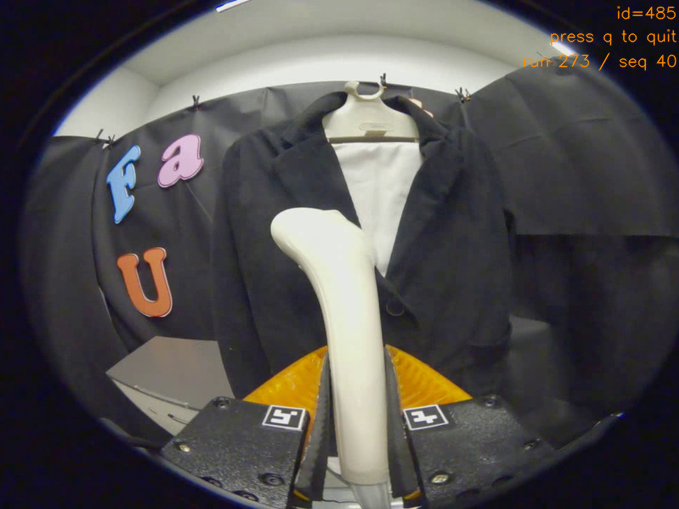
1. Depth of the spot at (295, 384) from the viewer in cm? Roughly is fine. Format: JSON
{"value_cm": 9}
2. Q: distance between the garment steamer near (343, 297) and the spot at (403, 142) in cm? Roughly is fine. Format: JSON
{"value_cm": 24}
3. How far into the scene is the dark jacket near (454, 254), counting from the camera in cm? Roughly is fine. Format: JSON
{"value_cm": 24}
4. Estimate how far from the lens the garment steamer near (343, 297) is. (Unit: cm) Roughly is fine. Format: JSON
{"value_cm": 13}
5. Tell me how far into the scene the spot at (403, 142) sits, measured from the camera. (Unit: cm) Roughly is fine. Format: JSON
{"value_cm": 25}
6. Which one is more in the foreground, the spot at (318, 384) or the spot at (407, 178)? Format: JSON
{"value": "spot at (318, 384)"}
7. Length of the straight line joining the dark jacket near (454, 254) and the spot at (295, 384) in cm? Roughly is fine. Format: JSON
{"value_cm": 23}
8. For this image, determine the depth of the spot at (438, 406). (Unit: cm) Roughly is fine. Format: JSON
{"value_cm": 6}
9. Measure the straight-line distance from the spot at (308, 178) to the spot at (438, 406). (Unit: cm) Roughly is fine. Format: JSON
{"value_cm": 25}
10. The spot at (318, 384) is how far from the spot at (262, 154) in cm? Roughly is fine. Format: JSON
{"value_cm": 28}
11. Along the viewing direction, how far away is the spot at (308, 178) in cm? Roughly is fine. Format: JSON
{"value_cm": 23}
